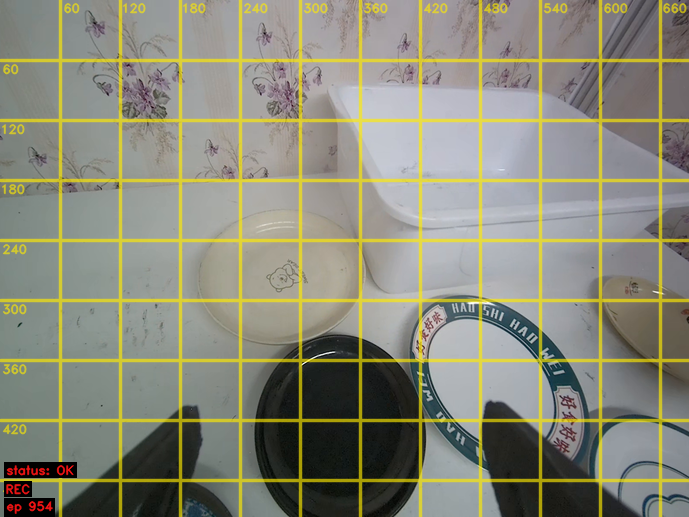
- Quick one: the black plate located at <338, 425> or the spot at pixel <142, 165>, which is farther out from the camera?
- the spot at pixel <142, 165>
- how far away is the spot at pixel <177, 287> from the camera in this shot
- 352 mm
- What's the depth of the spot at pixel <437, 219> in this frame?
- 265 mm
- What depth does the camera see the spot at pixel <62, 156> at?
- 429 mm
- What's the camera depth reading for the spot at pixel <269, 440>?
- 249 mm
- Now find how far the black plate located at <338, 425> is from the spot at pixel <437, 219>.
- 200 mm
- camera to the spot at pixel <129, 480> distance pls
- 65 mm
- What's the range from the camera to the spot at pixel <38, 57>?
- 367 mm
